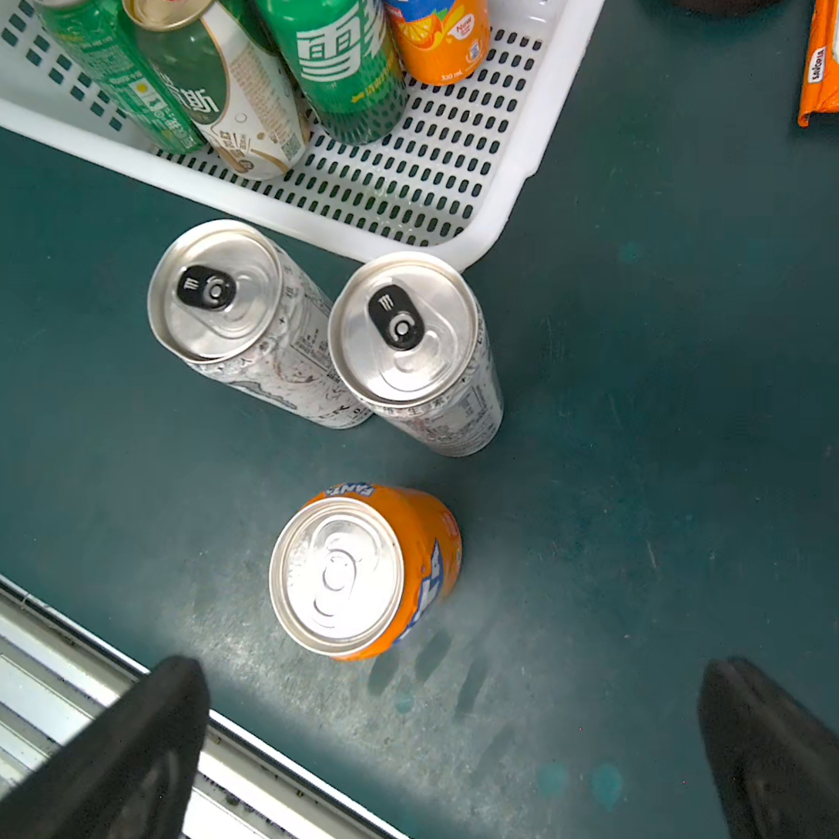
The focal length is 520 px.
Q1. Do you need to move left to be aligned with the white perforated basket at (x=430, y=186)?
A1. Yes

Q2. sideways offset the orange aluminium Fanta can at (x=368, y=552) vs gripper
A2. Left: 3.0 cm

Q3. Teleop check: in the wrist view, should I jog up or down to line up with the white perforated basket, and how far?
A3. Up: 4.9 cm

Q4. How far must the end effector move forward until its tips are level with the orange aluminium Fanta can at (x=368, y=552)?
A4. 9.1 cm

